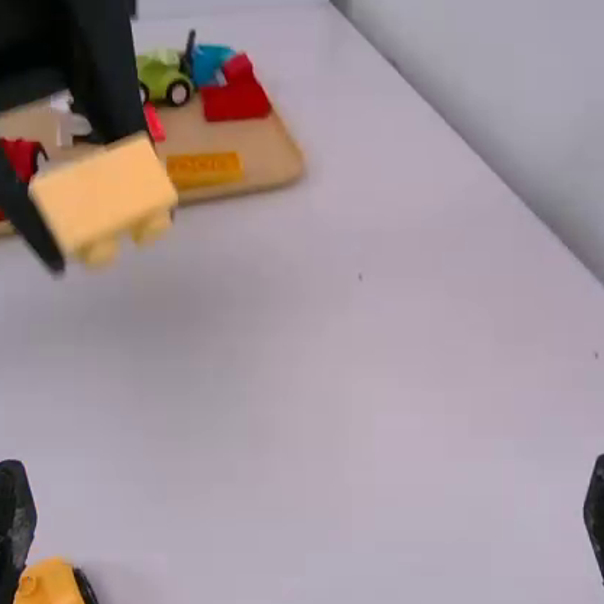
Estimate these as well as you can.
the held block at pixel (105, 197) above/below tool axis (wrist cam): up by 2.7 cm
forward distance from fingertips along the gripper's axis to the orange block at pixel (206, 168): 39.9 cm
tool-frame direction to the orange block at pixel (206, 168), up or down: down
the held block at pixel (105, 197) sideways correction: left by 5.5 cm
